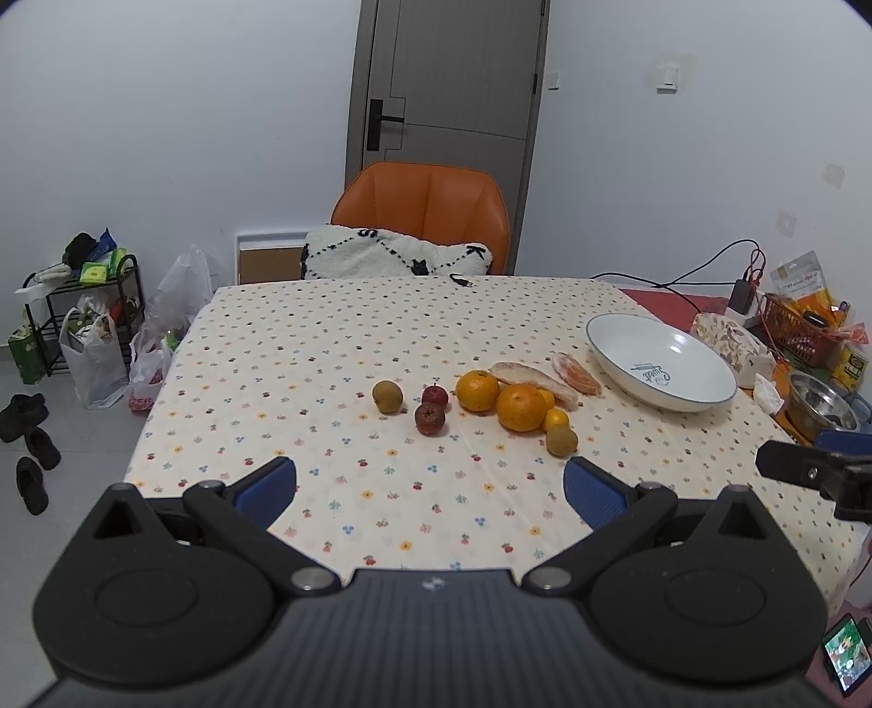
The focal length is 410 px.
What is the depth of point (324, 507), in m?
0.26
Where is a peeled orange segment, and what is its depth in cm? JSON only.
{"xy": [576, 373], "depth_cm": 40.4}
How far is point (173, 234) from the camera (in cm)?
146.2
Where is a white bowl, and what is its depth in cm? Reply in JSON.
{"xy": [661, 361], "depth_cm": 47.0}
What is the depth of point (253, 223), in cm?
157.4
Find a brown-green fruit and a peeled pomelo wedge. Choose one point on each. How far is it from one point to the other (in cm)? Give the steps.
Brown-green fruit: pixel (387, 396), depth ≈ 34.0 cm
Peeled pomelo wedge: pixel (537, 384), depth ≈ 37.0 cm
Gap in the image plane ≈ 13.7 cm
Depth gap = 37.0 − 34.0 = 3.0 cm
Distance = √(gap in the image plane² + depth gap²) = √(13.7² + 3.0²) = 14.0 cm
